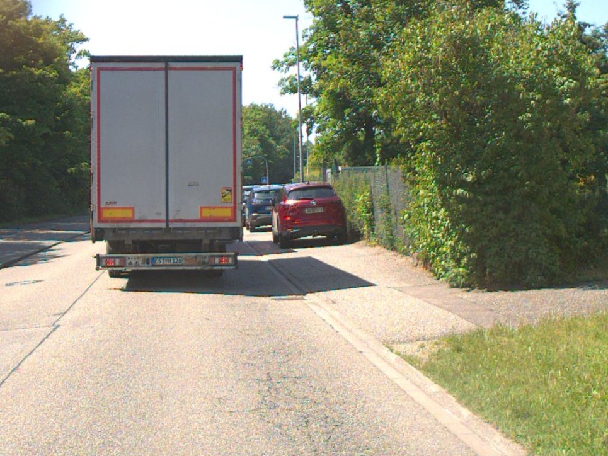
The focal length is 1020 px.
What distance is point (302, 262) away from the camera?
73.8 ft

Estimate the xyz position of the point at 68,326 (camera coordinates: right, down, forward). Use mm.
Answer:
(-2784, 1124, 11916)

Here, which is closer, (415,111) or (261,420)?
(261,420)

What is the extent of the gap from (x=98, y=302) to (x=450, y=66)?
613 centimetres

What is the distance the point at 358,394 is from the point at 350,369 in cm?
119

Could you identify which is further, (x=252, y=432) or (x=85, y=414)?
(x=85, y=414)

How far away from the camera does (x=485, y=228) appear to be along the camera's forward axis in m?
15.1

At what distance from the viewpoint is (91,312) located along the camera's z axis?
1354 centimetres

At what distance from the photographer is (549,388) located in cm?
760

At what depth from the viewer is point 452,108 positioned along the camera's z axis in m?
15.4

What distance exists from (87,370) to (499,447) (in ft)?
12.8

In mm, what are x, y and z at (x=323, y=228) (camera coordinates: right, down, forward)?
(506, 26, 27150)

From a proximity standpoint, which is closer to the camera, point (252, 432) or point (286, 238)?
point (252, 432)

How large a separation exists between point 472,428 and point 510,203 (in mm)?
8556

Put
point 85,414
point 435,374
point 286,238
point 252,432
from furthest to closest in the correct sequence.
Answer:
1. point 286,238
2. point 435,374
3. point 85,414
4. point 252,432

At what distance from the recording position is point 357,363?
9.67 meters

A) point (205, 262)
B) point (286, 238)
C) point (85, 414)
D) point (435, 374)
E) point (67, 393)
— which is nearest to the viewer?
point (85, 414)

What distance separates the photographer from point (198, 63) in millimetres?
16447

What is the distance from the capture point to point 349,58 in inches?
703

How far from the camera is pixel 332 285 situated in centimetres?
1735

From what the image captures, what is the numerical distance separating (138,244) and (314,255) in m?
6.06

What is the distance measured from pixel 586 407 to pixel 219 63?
10.7m

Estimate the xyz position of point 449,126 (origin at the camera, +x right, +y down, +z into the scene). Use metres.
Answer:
(2.21, -1.49, 15.84)
